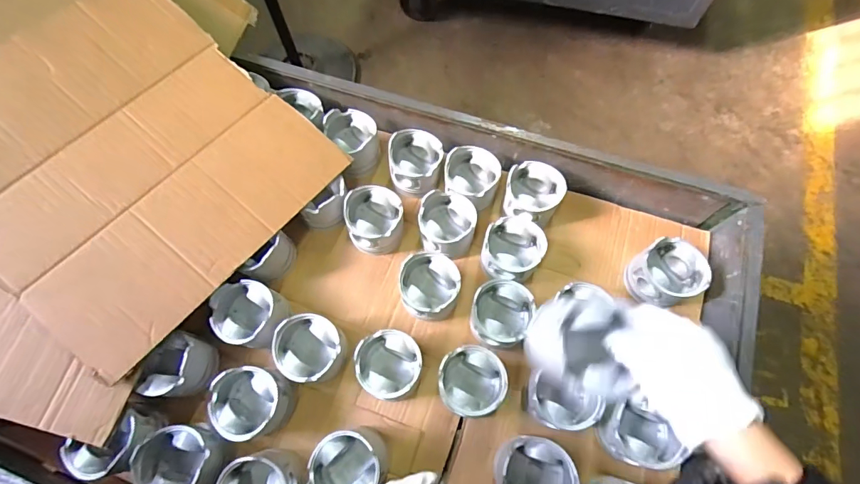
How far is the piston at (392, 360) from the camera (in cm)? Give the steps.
Opposite edges: (388, 329), (388, 400)
Real span ≈ 10.7 cm
Span in the image = 400 − 329 = 71 px
Focal length ≈ 420 px
Depth = focal length × real span / span in the image = 420 × 10.7 / 71 = 63.3 cm
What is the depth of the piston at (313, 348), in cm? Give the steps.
Opposite edges: (271, 348), (345, 348)
Real span ≈ 11.1 cm
Span in the image = 345 − 271 = 74 px
Depth = focal length × real span / span in the image = 420 × 11.1 / 74 = 63.0 cm
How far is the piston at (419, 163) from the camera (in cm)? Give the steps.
Opposite edges: (416, 129), (416, 197)
Real span ≈ 12.2 cm
Span in the image = 197 − 129 = 68 px
Depth = focal length × real span / span in the image = 420 × 12.2 / 68 = 75.4 cm
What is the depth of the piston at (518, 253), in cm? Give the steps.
Opposite edges: (522, 214), (522, 283)
Real span ≈ 11.3 cm
Span in the image = 283 − 214 = 69 px
Depth = focal length × real span / span in the image = 420 × 11.3 / 69 = 68.8 cm
